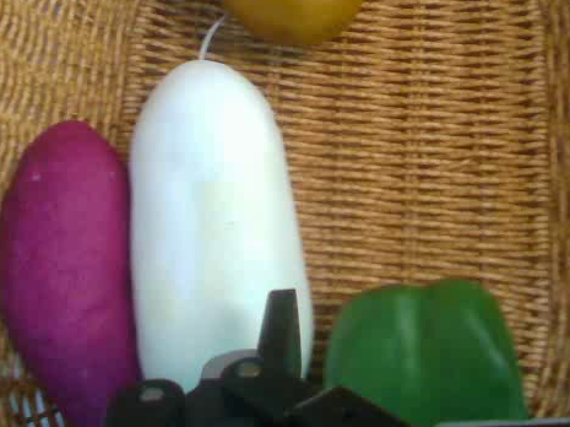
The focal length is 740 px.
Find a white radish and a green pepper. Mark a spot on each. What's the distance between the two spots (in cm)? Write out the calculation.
White radish: pixel (215, 219), depth ≈ 24.6 cm
Green pepper: pixel (427, 353), depth ≈ 22.5 cm
Difference across the image ≈ 7.8 cm
Depth difference = 24.6 − 22.5 = 2.1 cm
Distance = √(difference across the image² + depth difference²) = √(7.8² + 2.1²) = 8.1 cm
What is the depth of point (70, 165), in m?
0.248
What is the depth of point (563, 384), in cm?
26.7
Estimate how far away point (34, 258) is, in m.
0.236
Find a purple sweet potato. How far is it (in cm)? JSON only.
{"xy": [64, 261], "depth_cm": 23.8}
